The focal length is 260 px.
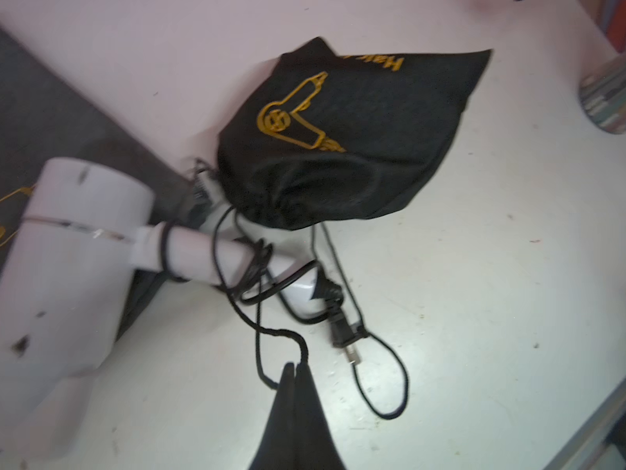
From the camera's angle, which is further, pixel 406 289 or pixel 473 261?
pixel 473 261

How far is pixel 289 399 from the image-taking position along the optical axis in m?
0.07

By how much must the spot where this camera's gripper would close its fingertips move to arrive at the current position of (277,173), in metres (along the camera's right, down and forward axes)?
(-0.020, -0.091, 0.094)

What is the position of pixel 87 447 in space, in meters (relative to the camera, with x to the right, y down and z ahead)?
(-0.160, 0.141, 0.177)

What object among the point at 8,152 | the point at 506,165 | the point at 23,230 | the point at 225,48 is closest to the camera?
the point at 23,230

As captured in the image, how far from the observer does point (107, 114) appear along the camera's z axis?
209mm

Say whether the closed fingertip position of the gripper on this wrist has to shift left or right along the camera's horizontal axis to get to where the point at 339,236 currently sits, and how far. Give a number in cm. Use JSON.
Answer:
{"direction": "right", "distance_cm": 3.1}

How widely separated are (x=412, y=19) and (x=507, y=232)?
0.26m

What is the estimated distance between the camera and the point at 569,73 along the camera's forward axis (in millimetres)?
372

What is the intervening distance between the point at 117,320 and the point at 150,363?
1.90 inches

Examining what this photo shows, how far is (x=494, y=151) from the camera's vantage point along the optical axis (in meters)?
0.32

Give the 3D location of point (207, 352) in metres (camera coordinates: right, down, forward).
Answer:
(-0.086, 0.088, 0.207)

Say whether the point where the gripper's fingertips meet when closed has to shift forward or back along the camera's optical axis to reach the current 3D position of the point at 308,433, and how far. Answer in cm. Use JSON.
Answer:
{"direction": "back", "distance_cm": 3.1}

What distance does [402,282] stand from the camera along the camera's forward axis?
258mm

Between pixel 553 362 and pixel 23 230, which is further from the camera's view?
pixel 553 362

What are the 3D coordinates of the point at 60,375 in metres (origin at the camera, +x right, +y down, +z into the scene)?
(-0.140, 0.072, 0.137)

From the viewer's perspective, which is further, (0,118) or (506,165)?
(506,165)

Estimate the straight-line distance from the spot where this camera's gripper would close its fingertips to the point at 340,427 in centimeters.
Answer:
16.1

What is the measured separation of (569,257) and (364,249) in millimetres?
237

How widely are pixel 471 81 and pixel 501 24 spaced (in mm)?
232

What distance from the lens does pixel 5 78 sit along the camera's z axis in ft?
0.63

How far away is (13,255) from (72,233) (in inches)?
1.32

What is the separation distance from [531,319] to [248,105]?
1.084ft

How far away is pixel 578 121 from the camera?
35.7 centimetres

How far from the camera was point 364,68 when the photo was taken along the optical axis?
211mm

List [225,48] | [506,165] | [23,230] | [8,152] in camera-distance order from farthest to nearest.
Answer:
[506,165] → [225,48] → [8,152] → [23,230]

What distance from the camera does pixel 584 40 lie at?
394 mm
